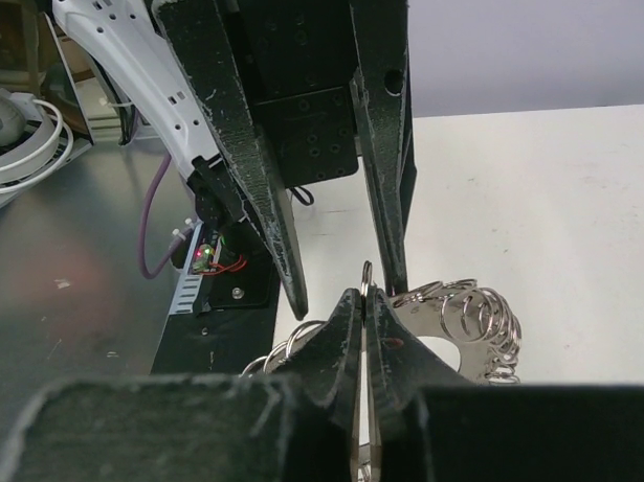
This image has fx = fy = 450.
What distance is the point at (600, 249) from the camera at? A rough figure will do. 20 in
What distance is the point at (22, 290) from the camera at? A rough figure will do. 24 in
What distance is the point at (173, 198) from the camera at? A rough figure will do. 27 in
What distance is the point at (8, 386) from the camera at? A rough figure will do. 20 in
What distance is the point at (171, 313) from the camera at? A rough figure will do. 21 in
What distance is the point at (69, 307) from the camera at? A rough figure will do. 23 in
